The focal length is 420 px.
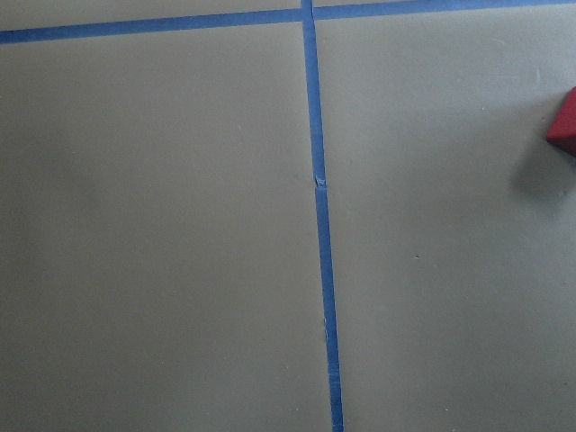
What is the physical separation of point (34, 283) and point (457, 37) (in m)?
0.40

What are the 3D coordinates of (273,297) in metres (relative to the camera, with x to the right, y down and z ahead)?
(-0.013, 0.067, 0.355)

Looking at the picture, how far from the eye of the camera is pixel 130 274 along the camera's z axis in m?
0.35

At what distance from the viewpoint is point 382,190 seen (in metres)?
0.35

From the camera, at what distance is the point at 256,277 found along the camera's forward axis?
35.3 cm

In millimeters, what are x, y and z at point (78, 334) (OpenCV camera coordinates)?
(-177, 98, 353)

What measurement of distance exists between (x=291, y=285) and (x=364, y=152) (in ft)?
0.42

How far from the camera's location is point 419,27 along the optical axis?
0.34 metres

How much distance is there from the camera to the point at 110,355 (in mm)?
356

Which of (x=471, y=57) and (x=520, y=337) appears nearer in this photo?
(x=471, y=57)

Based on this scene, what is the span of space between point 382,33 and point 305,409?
0.32 meters

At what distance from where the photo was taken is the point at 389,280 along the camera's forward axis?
1.170ft

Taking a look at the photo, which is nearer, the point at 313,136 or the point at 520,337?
the point at 313,136

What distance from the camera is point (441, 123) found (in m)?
0.34

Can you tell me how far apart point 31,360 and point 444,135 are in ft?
1.30

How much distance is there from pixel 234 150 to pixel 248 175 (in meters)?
0.02

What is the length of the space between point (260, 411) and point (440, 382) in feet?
0.52

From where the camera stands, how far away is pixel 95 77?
1.094ft

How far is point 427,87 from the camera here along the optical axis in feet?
1.12

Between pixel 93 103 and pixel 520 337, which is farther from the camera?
pixel 520 337

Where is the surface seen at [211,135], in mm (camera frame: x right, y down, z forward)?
(-63, -67, 340)
